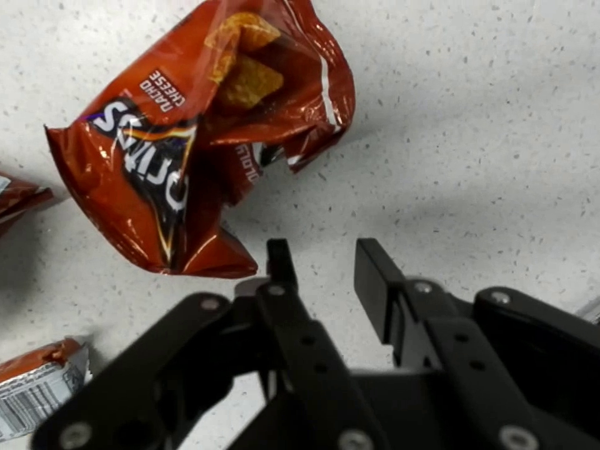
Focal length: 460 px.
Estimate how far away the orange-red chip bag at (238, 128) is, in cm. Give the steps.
Real size ≈ 12.3 cm
Endpoints: (106, 237), (338, 47)
Size in pixels = sqrt((338 - 106)^2 + (237 - 47)^2) = 300 px
Distance = focal length * real size / size in pixels = 460 * 12.3 / 300 = 18.9 cm
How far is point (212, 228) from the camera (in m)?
0.18
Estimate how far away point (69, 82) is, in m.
0.24
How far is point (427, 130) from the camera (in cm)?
25.1
